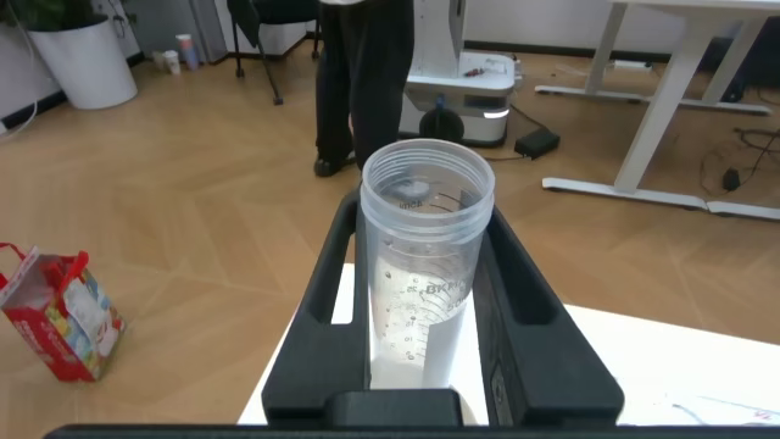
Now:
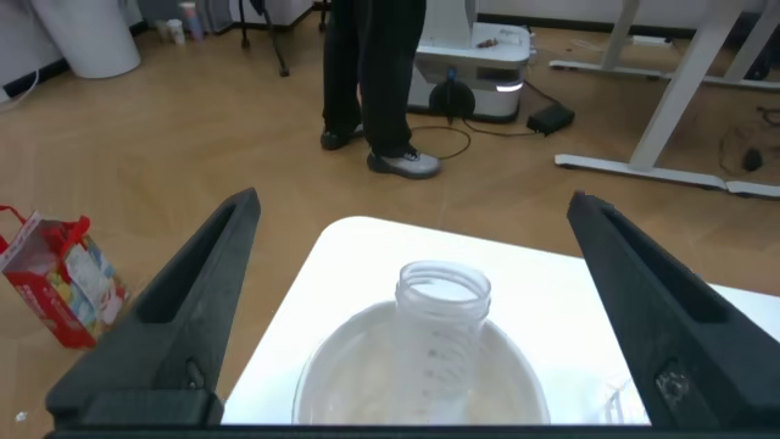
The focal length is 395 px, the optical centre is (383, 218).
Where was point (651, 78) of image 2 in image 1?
[632, 101]
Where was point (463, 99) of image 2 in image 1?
[452, 125]
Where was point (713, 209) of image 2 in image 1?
[695, 228]
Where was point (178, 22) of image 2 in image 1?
[174, 53]
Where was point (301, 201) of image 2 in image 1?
[295, 229]
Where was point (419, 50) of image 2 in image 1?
[409, 80]
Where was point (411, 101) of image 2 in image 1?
[402, 128]
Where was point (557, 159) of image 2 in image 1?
[544, 182]
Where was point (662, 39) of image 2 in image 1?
[642, 64]
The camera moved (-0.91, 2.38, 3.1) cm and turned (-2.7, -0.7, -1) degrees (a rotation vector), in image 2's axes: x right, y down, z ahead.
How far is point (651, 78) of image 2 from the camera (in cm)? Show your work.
In image 1: (632, 101)
Lens distortion: small
Corrected for the turn = (632, 101) rotated by (2.7, 0.7, 1) degrees = (645, 84)
Parallax in x = 645 − 651 = -6 px, too small to triangulate
Estimated depth ≈ 208.6 cm
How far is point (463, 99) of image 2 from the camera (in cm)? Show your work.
In image 1: (452, 125)
Lens distortion: small
Corrected for the turn = (452, 125) rotated by (2.7, 0.7, 1) degrees = (460, 106)
Parallax in y = 106 − 99 = 7 px, too small to triangulate
Estimated depth ≈ 170.3 cm
